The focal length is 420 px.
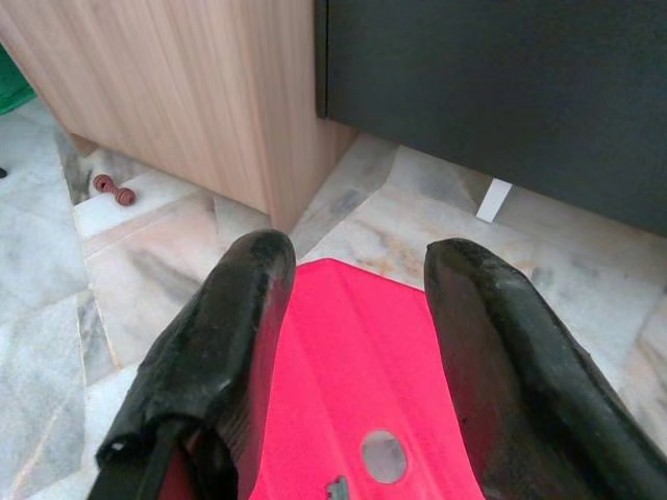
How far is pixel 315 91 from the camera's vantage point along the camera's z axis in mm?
703

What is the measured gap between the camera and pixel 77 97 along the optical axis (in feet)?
2.569

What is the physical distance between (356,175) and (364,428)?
729 mm

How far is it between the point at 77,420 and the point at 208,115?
0.529 metres

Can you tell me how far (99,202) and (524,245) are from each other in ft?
2.976

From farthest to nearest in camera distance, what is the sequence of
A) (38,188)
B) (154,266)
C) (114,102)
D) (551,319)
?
(38,188)
(154,266)
(114,102)
(551,319)

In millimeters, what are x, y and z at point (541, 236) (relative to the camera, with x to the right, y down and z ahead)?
(442, -10, 870)

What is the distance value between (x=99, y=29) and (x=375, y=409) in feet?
2.068

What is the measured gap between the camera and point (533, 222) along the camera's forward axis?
0.888 meters

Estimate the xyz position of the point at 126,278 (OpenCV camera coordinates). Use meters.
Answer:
(-0.394, 0.072, 0.810)

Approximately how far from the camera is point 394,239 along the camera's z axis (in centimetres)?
85.9

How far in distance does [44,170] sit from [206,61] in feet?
2.131

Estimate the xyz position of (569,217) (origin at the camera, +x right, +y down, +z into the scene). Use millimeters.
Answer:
(516, -53, 894)

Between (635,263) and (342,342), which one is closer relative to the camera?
(342,342)

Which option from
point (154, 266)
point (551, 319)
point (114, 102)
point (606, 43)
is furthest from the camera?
point (154, 266)

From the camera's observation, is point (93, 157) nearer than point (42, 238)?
No

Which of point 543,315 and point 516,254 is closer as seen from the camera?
point 543,315

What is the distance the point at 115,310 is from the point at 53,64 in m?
0.446

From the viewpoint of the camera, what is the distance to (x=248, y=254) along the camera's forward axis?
7.7 cm

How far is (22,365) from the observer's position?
0.721 m

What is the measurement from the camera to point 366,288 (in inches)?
12.80

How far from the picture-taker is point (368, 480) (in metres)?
0.251

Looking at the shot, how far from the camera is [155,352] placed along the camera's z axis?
0.061m
